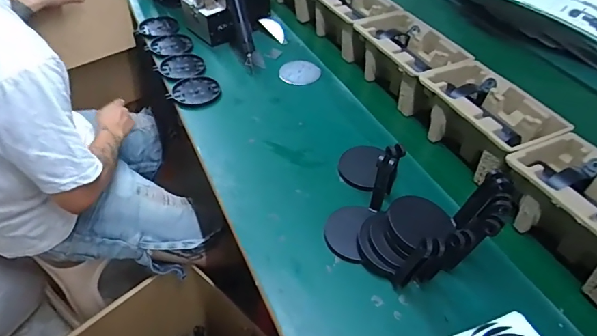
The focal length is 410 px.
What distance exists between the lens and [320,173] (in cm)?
71.9

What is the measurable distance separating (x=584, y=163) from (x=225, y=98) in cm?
64.6

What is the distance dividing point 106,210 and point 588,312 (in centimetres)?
86.5

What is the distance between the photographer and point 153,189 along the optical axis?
3.090 ft

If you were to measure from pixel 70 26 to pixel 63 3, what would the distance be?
0.075m

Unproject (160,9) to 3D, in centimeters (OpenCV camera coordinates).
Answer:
(-39.1, -45.0, 118.8)

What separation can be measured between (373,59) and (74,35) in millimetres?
812

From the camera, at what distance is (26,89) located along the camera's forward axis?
1.990 feet

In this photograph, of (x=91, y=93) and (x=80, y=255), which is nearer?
(x=80, y=255)

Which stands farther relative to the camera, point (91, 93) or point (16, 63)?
point (91, 93)

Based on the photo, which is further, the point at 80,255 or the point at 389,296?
the point at 80,255

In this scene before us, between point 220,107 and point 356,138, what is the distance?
28.4cm

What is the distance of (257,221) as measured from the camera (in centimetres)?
64.4

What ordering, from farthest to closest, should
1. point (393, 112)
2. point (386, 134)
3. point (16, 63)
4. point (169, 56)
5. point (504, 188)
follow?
point (169, 56) > point (393, 112) > point (386, 134) > point (16, 63) > point (504, 188)

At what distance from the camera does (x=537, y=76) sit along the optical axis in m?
1.139

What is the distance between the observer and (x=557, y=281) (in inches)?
24.79

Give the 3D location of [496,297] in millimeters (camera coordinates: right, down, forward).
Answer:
(272, 178, 566)

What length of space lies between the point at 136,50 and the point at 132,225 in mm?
694

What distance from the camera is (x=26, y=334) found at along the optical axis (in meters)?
1.222

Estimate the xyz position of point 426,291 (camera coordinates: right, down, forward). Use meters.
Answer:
(0.176, 0.170, 0.564)

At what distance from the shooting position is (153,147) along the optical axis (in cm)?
118.2

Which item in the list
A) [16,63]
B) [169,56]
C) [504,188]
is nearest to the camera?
[504,188]

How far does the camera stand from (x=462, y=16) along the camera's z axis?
125.2cm
